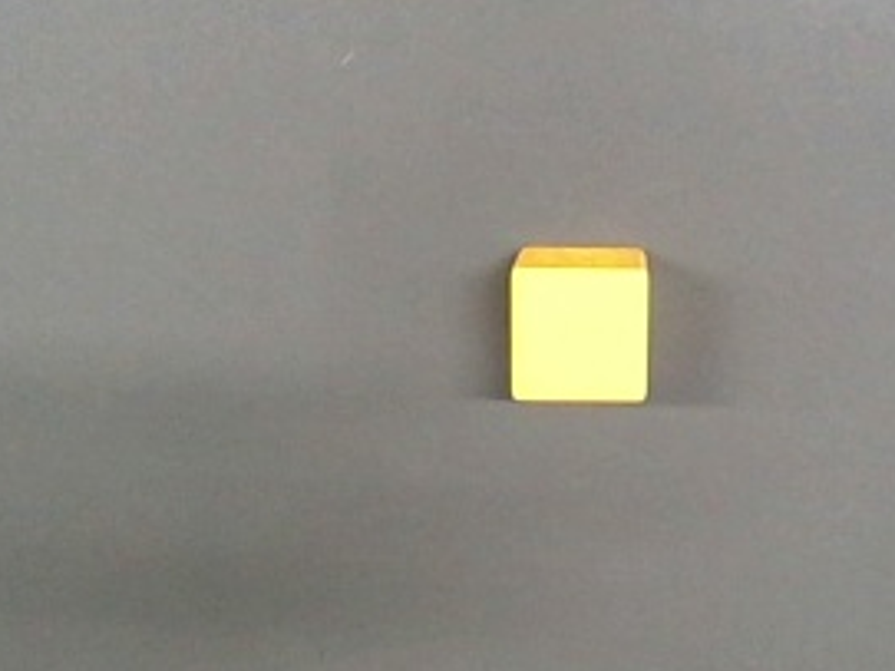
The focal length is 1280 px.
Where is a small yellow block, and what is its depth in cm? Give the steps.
Location: (579, 299)
Endpoints: (579, 249), (579, 401)
Apparent span = 401 - 249 = 152 px
True span ≈ 5.7 cm
Depth = focal length * true span / apparent span = 1280 * 5.7 / 152 = 48.0 cm
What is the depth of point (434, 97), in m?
0.502
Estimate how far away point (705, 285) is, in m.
0.514
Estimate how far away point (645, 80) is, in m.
0.498
